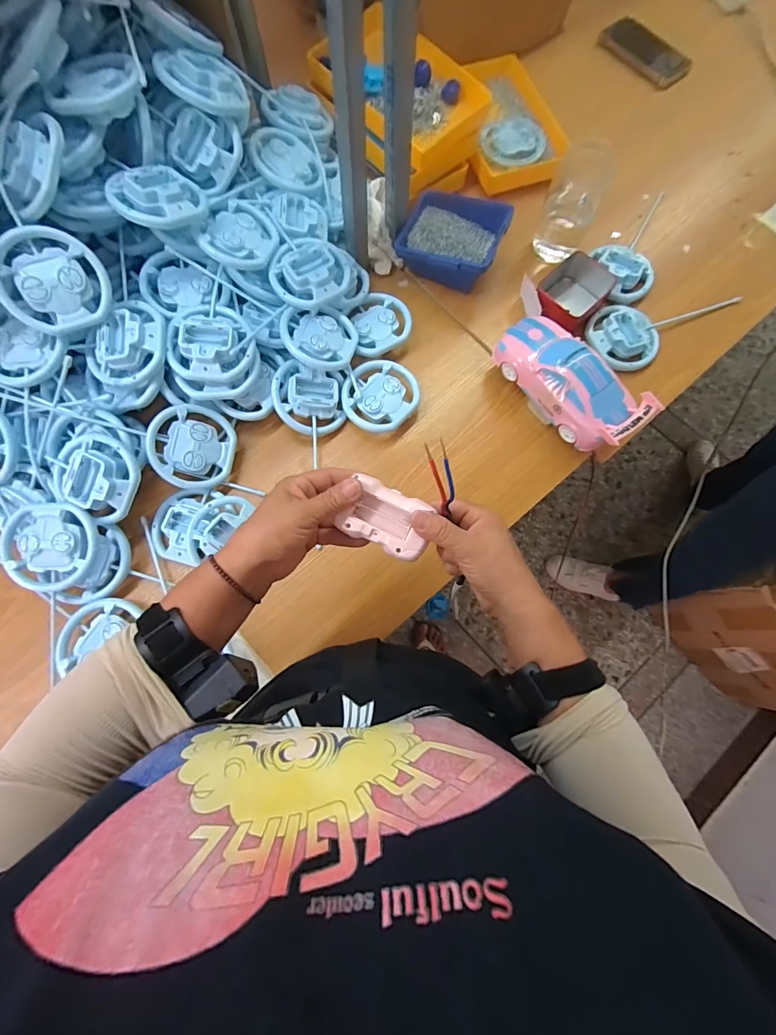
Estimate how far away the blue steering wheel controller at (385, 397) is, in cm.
56.1
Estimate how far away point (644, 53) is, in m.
0.73
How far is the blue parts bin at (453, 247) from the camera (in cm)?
60.1
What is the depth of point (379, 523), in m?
0.35
